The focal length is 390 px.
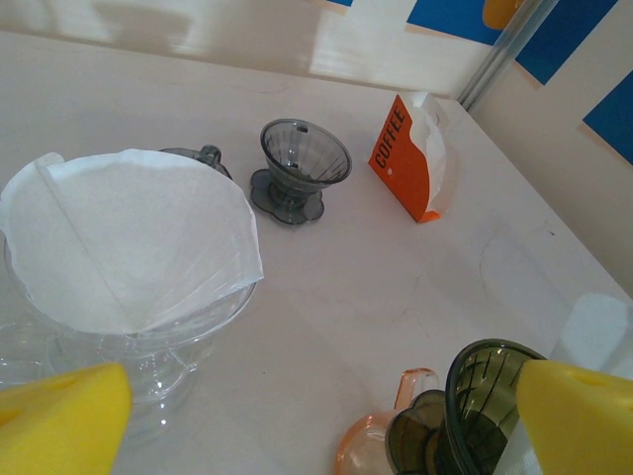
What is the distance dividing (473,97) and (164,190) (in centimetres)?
88.7

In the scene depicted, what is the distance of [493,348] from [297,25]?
60.9 centimetres

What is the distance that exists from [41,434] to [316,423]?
29.1cm

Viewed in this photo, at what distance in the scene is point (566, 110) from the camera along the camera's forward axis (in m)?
0.761

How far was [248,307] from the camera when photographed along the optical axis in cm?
37.2

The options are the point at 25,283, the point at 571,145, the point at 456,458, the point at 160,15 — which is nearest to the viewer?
the point at 25,283

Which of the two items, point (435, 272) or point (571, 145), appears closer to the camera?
point (435, 272)

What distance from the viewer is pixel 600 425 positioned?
6.7cm

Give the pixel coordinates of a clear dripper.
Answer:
(213, 322)

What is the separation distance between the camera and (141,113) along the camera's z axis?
19.28 inches

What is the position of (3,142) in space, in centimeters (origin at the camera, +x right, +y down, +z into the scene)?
(-31.7, -9.6, 38.9)

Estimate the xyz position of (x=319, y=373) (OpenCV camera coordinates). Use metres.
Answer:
(0.003, 0.125, 0.355)

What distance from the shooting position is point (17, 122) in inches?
16.16

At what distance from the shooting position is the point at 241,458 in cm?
28.9

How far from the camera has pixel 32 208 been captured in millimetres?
161

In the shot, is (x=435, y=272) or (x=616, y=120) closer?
(x=435, y=272)

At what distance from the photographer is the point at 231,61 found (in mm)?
654

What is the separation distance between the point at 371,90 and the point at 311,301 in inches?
20.75
